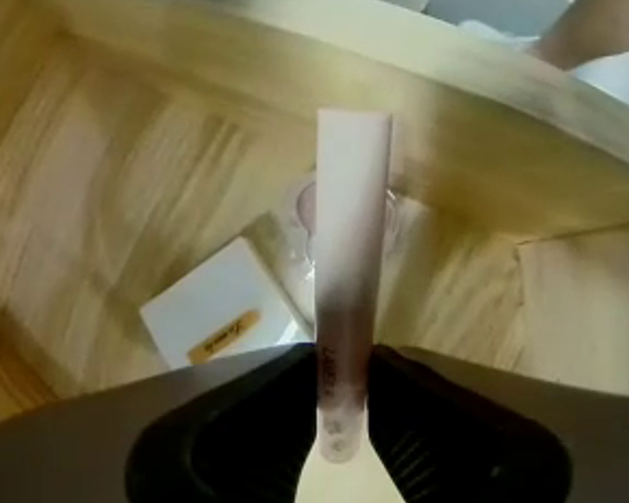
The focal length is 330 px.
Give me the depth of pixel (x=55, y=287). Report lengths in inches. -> 7.0
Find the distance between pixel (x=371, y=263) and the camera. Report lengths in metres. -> 0.088
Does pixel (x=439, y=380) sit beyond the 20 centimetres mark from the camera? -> No.
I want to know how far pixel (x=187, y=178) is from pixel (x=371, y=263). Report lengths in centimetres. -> 12.0
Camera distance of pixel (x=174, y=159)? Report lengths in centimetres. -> 16.6
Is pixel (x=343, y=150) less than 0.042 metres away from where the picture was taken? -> No.
